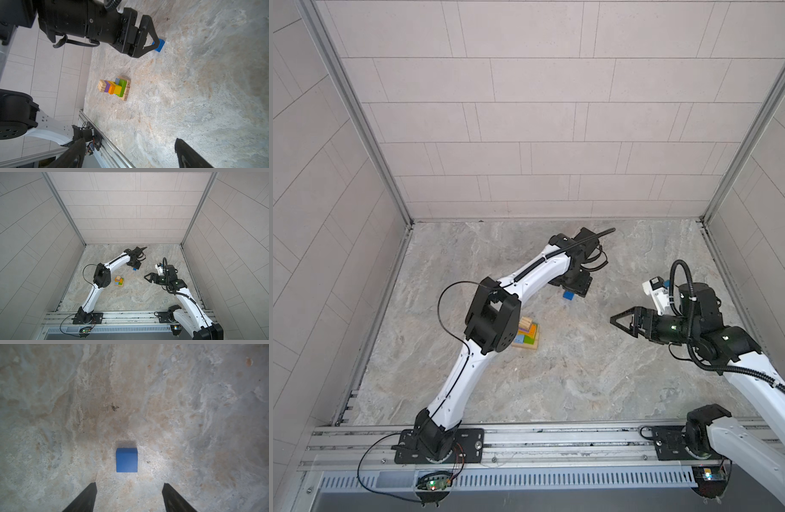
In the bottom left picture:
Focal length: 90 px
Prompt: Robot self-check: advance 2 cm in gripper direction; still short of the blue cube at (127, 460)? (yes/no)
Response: yes

